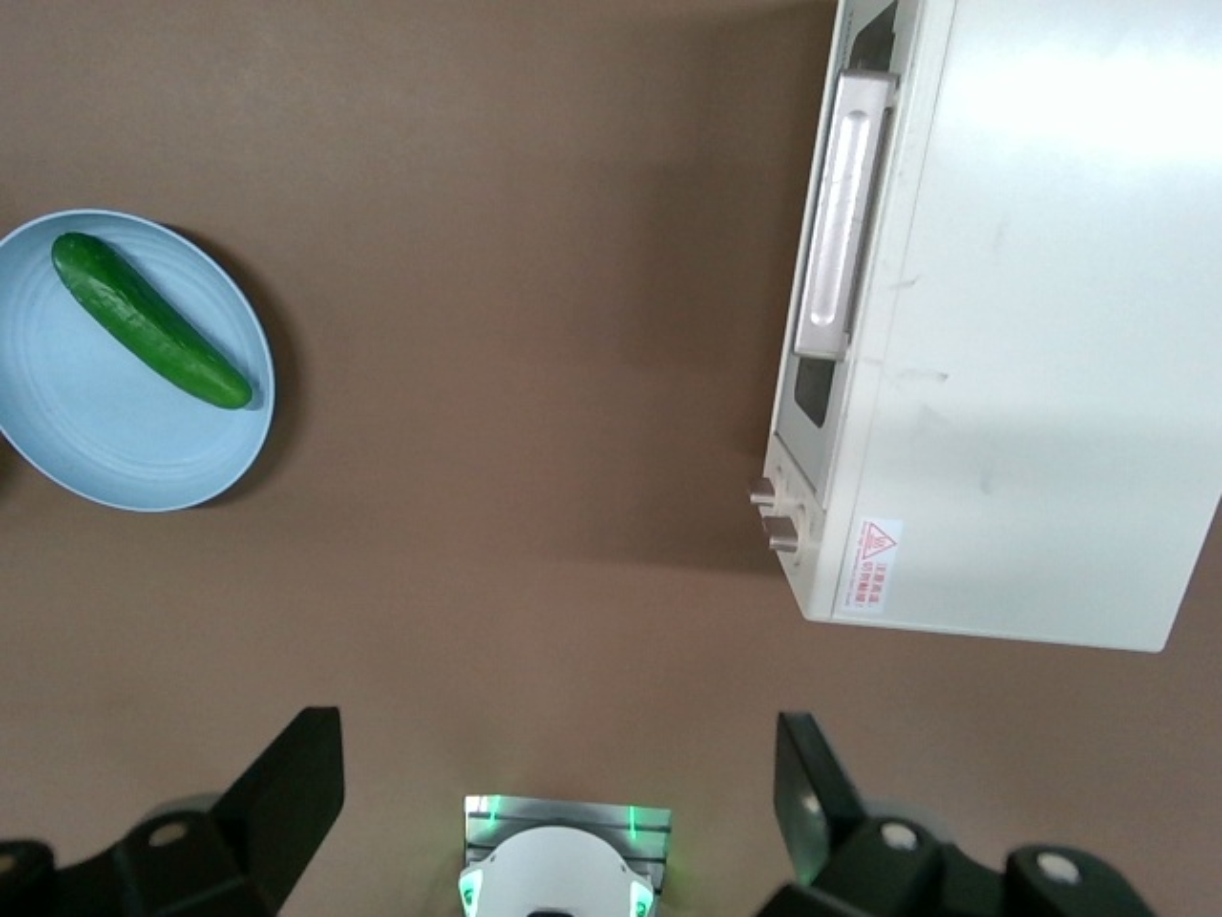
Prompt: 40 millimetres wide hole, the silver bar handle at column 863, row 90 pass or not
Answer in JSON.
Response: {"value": true}

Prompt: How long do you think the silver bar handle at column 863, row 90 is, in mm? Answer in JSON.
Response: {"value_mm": 131}

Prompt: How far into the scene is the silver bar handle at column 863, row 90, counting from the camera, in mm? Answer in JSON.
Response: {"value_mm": 335}

